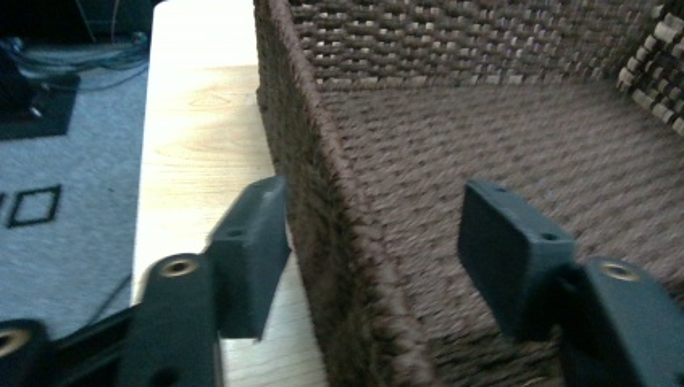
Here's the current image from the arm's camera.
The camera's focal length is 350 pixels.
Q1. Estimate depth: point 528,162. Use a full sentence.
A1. Seen from the camera, point 528,162 lies at a depth of 27.8 cm.

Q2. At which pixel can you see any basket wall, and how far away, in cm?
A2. 323,162, 11.2 cm

